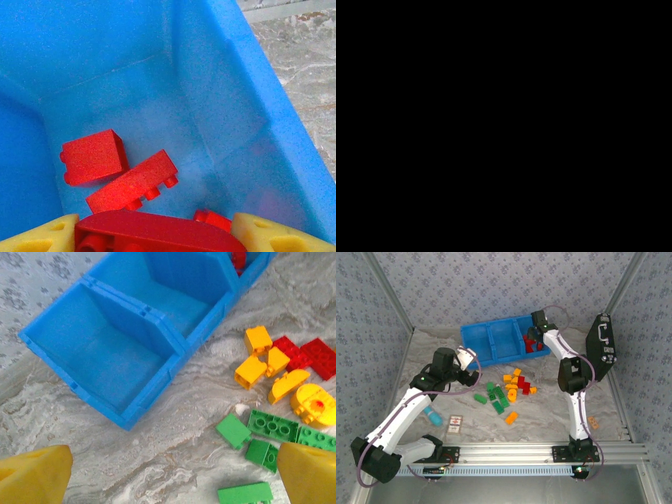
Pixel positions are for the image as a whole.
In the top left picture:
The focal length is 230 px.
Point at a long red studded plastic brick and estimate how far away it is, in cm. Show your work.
Location: (160, 235)
Edge pixels: (75, 245), (242, 245)
Size in the image = 242 - 75 = 167 px
True size ≈ 5.2 cm
Distance from the camera = focal length * true size / size in the image = 230 * 5.2 / 167 = 7.2 cm
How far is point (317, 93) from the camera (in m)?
0.192
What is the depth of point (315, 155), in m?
0.076
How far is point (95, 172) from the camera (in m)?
0.157
